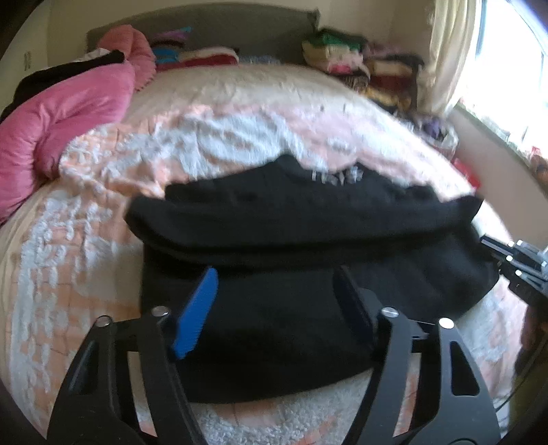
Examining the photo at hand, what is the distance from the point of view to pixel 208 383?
0.10 metres

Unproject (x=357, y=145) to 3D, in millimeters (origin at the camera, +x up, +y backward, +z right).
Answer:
(152, -397, 175)

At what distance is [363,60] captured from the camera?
1165 millimetres

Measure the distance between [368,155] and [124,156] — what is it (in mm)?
450

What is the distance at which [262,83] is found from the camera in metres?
0.75

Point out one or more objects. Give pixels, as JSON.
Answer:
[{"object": "overexposed window", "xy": [507, 68]}]

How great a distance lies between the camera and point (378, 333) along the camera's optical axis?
0.210 ft

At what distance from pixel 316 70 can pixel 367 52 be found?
0.47m

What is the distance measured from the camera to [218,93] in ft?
1.91

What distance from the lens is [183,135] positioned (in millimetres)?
341

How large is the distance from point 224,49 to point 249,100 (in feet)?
3.93

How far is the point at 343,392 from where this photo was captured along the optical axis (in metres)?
0.11

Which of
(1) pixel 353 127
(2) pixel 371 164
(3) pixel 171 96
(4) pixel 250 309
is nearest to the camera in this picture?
(4) pixel 250 309

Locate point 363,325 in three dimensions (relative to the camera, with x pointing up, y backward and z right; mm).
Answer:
(-43, -71, 36)

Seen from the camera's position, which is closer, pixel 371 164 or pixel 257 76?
pixel 371 164

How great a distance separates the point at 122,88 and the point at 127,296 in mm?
554

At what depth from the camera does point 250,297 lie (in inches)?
5.73

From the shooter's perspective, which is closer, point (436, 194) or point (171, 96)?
point (436, 194)
